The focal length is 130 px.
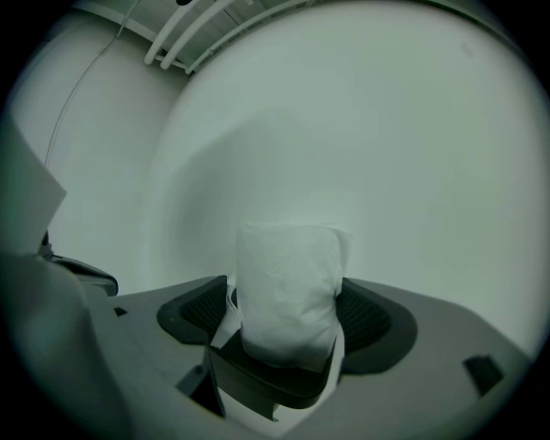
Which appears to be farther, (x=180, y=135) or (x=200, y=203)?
(x=180, y=135)

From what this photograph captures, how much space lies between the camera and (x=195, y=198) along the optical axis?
26.8cm

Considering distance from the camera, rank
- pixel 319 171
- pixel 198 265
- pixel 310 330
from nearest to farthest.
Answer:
1. pixel 310 330
2. pixel 319 171
3. pixel 198 265

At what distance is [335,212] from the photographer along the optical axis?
0.432ft

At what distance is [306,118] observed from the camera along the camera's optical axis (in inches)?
6.02

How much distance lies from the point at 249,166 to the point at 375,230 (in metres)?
0.19

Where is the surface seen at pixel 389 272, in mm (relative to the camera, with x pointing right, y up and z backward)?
(115, -56, -101)

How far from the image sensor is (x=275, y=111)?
179 millimetres

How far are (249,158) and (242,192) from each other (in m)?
0.06

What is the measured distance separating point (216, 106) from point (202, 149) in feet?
0.47

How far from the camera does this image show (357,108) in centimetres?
12.0

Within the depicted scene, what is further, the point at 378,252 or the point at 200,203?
the point at 200,203

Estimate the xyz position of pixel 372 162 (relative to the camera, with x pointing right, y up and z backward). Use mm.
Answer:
(103, 59, -114)

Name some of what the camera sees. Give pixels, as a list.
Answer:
- holder [259,384]
- roll [288,293]

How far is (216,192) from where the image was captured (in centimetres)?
23.0

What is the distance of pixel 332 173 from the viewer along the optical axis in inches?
5.33

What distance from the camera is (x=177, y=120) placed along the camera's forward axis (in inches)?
18.51

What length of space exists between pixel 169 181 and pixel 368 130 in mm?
542
